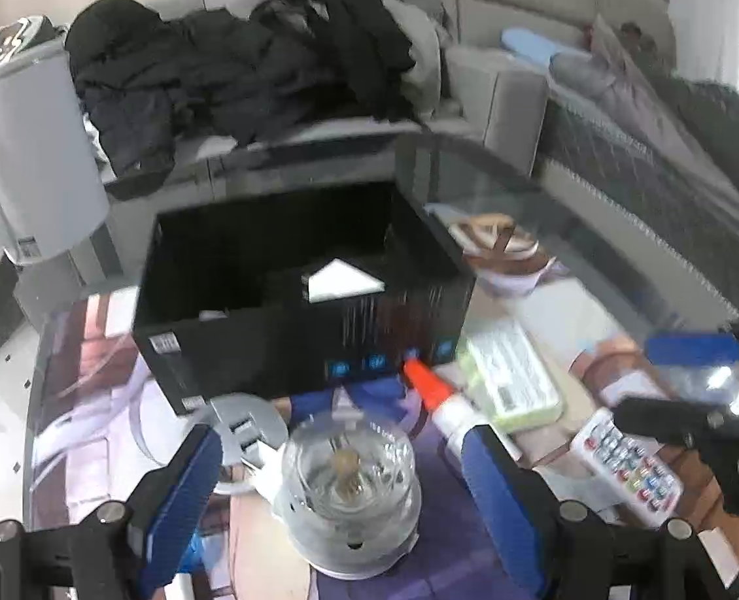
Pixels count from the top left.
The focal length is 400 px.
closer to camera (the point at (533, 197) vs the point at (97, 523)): point at (97, 523)
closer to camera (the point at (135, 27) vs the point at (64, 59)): point at (64, 59)
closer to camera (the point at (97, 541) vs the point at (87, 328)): point at (97, 541)
